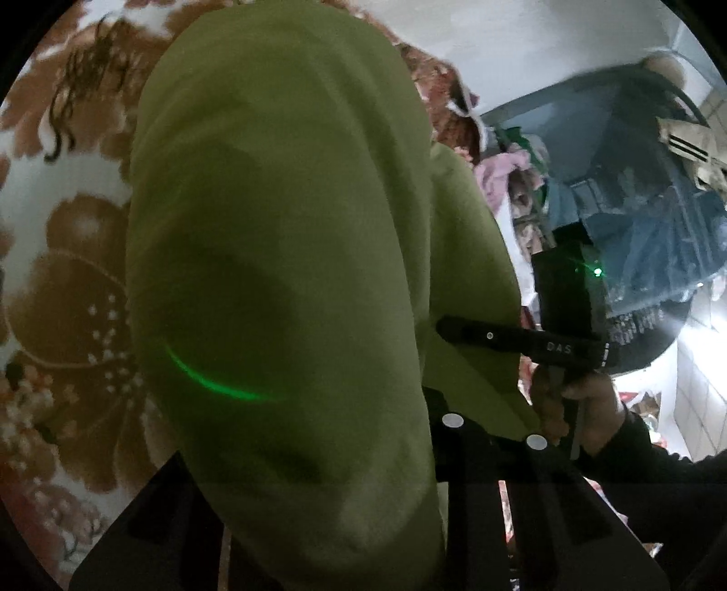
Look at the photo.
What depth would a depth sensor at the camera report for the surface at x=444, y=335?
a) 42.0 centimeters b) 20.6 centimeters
b
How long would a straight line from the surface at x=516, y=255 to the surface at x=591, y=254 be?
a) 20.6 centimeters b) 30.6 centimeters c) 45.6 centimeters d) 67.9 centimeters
d
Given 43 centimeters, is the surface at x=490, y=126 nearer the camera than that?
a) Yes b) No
b
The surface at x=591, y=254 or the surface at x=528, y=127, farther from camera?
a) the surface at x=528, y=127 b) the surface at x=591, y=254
a
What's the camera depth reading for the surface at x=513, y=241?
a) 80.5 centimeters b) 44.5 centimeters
a
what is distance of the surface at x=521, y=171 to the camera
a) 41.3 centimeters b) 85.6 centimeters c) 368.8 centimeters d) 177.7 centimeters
b
